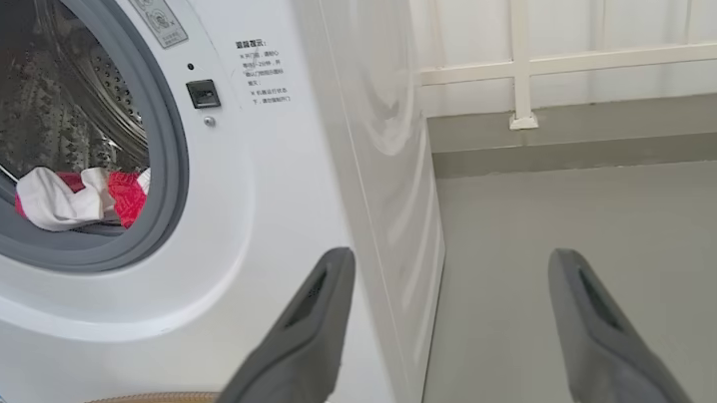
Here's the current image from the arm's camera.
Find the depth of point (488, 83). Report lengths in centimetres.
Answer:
123.2
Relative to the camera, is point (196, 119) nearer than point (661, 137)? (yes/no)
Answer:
yes
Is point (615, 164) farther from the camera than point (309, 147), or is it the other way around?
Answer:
point (615, 164)
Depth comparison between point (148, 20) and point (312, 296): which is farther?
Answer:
point (148, 20)
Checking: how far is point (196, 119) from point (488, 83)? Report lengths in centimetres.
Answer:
95.7
